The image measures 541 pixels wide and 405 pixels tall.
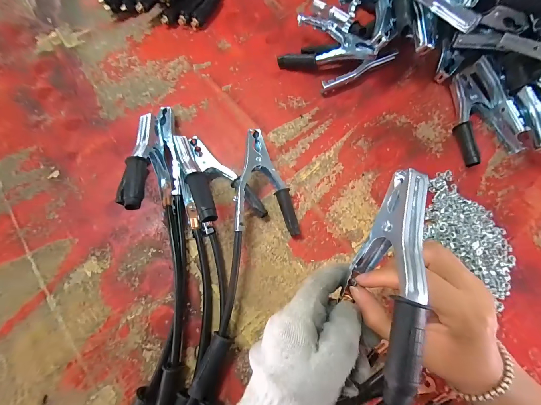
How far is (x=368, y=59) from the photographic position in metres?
0.39

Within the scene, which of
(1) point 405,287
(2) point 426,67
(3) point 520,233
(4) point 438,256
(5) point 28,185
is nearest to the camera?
(1) point 405,287

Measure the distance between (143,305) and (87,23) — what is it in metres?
0.51

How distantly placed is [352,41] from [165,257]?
40.9cm

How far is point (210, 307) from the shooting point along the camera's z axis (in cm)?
30.2

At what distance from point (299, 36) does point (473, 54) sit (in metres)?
0.28

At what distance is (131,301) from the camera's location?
30.7 centimetres

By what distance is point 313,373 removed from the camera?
0.17m

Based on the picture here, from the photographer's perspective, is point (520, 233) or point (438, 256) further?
point (520, 233)

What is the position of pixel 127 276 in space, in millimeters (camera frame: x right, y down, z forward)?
(-180, 93, 316)

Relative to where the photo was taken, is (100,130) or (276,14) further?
(276,14)

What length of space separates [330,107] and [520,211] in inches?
11.33

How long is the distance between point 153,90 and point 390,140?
1.245ft

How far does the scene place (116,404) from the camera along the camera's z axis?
0.28 metres

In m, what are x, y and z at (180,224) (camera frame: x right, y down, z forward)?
(-0.116, 0.028, 0.326)

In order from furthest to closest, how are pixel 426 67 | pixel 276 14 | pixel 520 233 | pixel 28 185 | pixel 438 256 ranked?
1. pixel 276 14
2. pixel 426 67
3. pixel 28 185
4. pixel 520 233
5. pixel 438 256

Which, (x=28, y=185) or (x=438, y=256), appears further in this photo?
(x=28, y=185)

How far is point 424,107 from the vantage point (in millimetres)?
384

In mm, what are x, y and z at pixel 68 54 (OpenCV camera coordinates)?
(-351, -256, 437)

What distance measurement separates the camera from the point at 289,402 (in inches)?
6.53

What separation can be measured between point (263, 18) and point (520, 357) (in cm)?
60.3

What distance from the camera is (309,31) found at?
0.43 meters

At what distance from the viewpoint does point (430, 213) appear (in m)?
0.33
